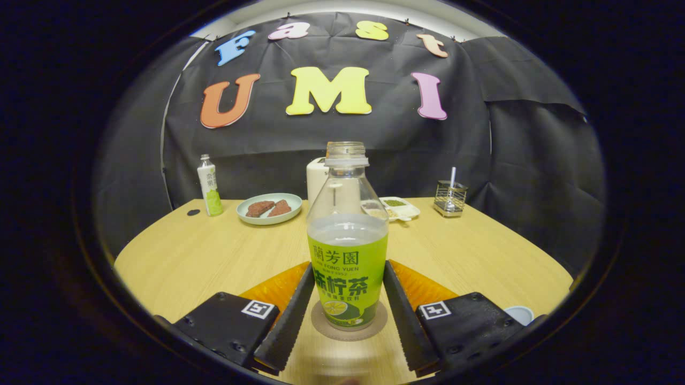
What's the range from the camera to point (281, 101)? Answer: Looks like 0.55 metres.
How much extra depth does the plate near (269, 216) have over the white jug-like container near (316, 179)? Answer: About 0.05 metres.
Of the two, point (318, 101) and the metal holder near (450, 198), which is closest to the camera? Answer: The metal holder near (450, 198) is closer.
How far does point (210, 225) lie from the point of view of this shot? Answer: That's 0.36 metres.
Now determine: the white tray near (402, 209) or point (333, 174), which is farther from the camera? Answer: The white tray near (402, 209) is further.
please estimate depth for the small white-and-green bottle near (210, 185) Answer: Close to 0.39 metres.
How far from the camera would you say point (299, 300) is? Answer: It's roughly 0.09 metres from the lens.
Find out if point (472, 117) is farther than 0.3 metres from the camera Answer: yep
